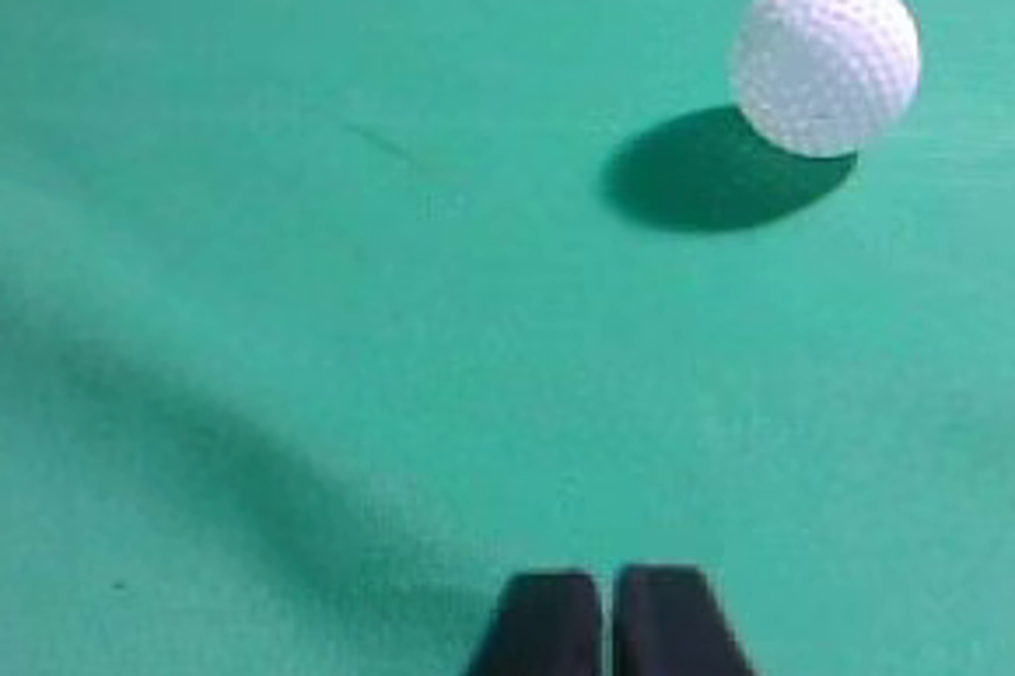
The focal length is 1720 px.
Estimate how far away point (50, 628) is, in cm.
25.4
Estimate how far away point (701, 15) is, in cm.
37.4
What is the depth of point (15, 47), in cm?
35.0
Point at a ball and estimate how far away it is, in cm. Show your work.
Pixel: (820, 57)
Endpoints: (733, 63), (922, 63)
Span in pixels = 922 - 733 = 189 px
True span ≈ 3.5 cm
Distance = focal length × true span / span in pixels = 1720 × 3.5 / 189 = 31.9 cm
